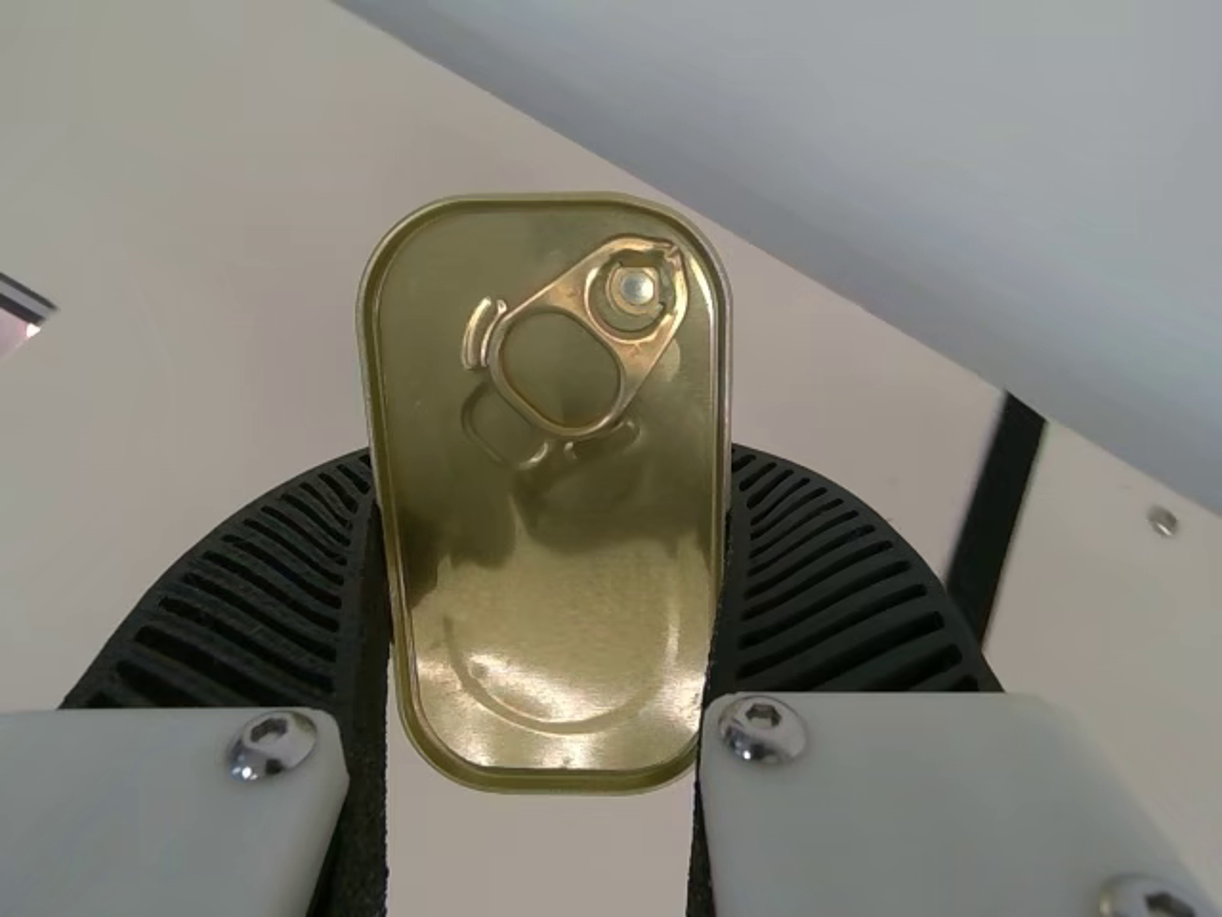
**Question:** Quick check: the can wider than 4 inches?
[A] No [B] Yes
**Answer:** A

**Question:** Longest side of the can — how long?
[A] 4.7 inches [B] 3.3 inches
**Answer:** B

**Question:** From the camera, how far is the can?
[A] 16.1 inches [B] 3.9 inches [C] 32.5 inches [D] 8.0 inches
**Answer:** B

